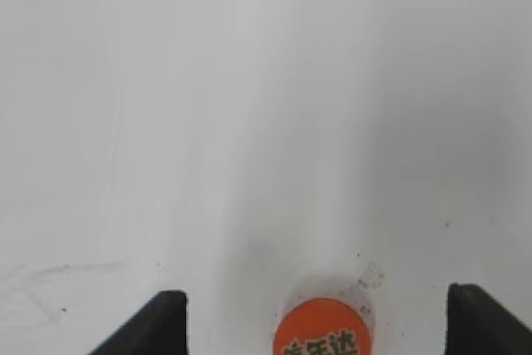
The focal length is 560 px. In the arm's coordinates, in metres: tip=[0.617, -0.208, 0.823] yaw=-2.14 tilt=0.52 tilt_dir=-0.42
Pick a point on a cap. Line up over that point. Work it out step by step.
Cap: at (318, 350)
Where the gripper would land: (326, 317)
Error right in the picture ≈ -0.001 m
Error up in the picture ≈ -0.009 m
Picture right, in the arm's axes = (cos(yaw), sin(yaw)) = (cos(-2.14), sin(-2.14)) = (-0.539, -0.842)
Picture up, in the arm's axes = (-sin(yaw), cos(yaw)) = (0.842, -0.539)
Move = error right · picture right + error up · picture up = -0.001 · (-0.539, -0.842) + (-0.009) · (0.842, -0.539) = (-0.007, 0.006) m
New position = tip + move = (0.617, -0.208) + (-0.007, 0.006) = (0.610, -0.202) m
Length of the move = √((-0.007)² + 0.006²) = 0.009 m
Already lined up (within 0.02 m)? 0.009 < 0.02, so yes
